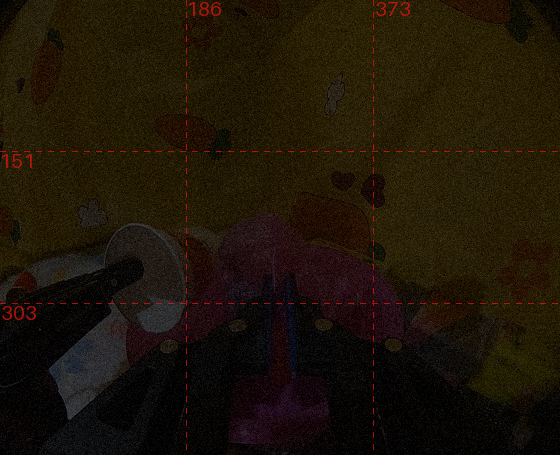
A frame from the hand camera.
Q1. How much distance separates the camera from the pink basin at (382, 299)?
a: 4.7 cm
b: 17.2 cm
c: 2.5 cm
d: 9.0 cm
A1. b

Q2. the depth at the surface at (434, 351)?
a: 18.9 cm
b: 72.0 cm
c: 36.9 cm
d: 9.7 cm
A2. a

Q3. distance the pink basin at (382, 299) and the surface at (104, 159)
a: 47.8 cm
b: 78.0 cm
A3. a

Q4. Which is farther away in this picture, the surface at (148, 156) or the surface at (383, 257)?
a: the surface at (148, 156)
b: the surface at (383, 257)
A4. a

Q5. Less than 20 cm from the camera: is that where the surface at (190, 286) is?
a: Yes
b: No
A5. a

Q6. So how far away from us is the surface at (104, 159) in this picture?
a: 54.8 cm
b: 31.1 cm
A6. b

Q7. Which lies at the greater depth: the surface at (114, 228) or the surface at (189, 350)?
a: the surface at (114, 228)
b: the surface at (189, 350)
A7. a

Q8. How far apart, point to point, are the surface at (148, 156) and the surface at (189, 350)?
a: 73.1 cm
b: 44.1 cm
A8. b

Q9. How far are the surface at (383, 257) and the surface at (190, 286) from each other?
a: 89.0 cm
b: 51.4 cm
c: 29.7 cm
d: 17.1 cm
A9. c

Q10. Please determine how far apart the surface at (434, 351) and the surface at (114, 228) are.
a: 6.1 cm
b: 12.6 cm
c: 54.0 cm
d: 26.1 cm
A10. c

